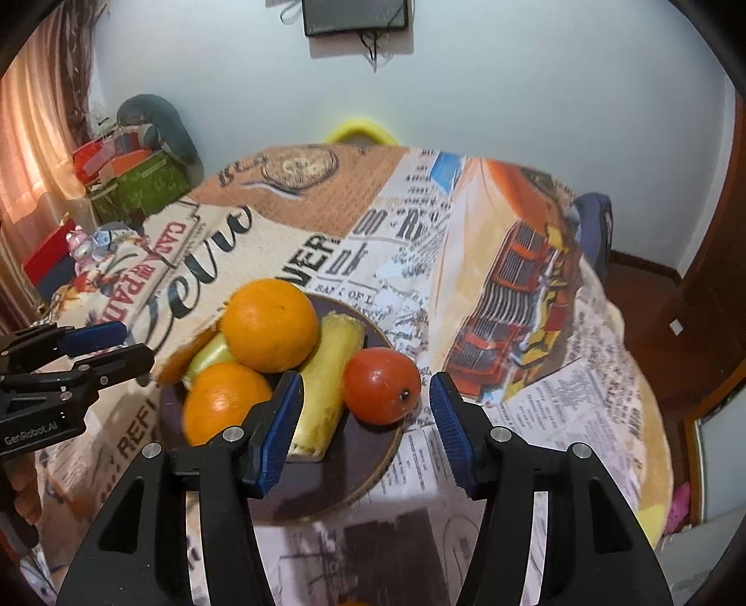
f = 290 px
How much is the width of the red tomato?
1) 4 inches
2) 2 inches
2)

